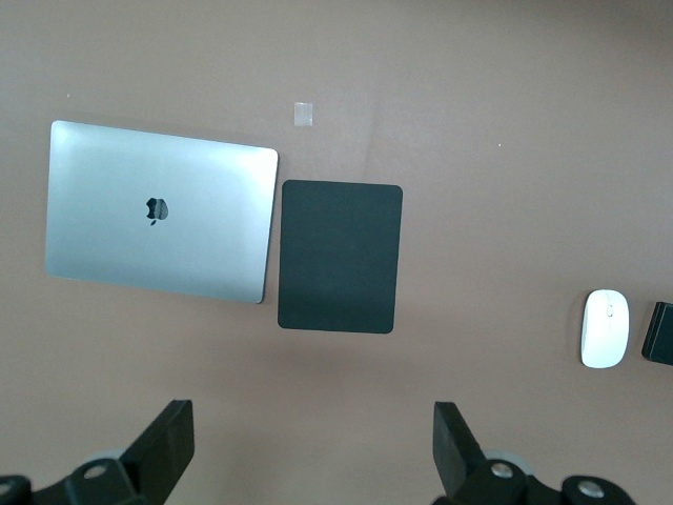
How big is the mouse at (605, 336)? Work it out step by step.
Actual span ≈ 11.1 cm
Endpoints: (605, 289), (605, 367)
Span in pixels = 367 - 289 = 78 px
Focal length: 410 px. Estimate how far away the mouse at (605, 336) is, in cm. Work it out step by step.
Distance from the camera = focal length * actual span / span in pixels = 410 * 11.1 / 78 = 58.3 cm
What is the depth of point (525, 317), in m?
0.572
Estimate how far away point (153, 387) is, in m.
0.592
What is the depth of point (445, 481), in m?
0.130
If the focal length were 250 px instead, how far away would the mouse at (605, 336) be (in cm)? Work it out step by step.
Distance from the camera = focal length * actual span / span in pixels = 250 * 11.1 / 78 = 35.6 cm
